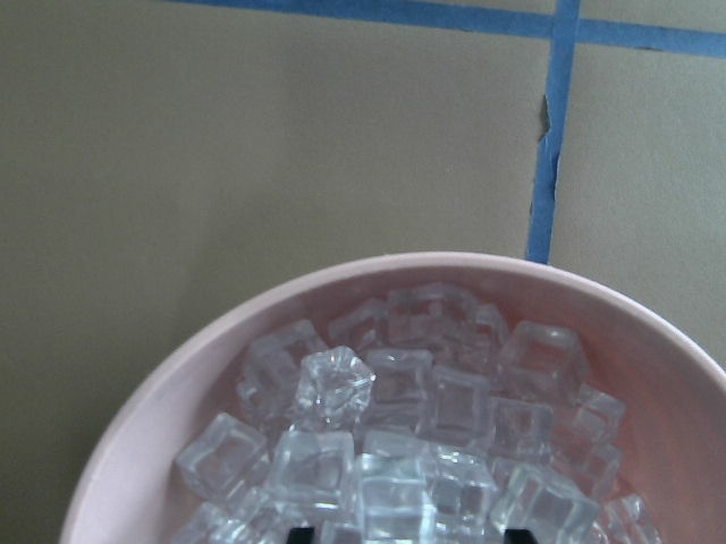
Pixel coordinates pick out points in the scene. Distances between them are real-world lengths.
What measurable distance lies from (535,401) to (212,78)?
181 millimetres

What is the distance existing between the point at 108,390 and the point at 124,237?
6.8 centimetres

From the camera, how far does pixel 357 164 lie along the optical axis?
22.5 cm

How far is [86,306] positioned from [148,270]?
0.102 feet

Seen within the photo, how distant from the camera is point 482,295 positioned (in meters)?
0.177

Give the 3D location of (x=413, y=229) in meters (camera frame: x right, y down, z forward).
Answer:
(0.021, -0.018, 0.227)

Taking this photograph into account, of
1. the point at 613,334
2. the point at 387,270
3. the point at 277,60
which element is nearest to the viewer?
the point at 387,270

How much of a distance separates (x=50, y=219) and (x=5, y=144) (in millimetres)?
37

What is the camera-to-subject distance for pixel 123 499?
153 mm

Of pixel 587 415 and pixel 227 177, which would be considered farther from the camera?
pixel 227 177

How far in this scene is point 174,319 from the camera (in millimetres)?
229

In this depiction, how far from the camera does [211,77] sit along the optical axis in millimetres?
221

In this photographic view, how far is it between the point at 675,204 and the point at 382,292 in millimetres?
141

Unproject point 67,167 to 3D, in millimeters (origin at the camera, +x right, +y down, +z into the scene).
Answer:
(-126, -44, 223)

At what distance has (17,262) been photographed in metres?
0.226

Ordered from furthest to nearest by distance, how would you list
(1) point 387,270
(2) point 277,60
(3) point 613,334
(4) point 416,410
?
(2) point 277,60
(4) point 416,410
(3) point 613,334
(1) point 387,270

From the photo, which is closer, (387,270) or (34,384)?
(387,270)

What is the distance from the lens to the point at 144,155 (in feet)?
0.733

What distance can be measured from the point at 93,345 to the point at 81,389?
21mm

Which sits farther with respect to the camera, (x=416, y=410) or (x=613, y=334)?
(x=416, y=410)

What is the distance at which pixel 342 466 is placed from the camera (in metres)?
0.170

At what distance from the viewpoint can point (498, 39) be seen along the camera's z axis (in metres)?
0.222

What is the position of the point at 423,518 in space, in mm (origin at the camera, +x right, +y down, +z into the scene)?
(18, 76, 161)
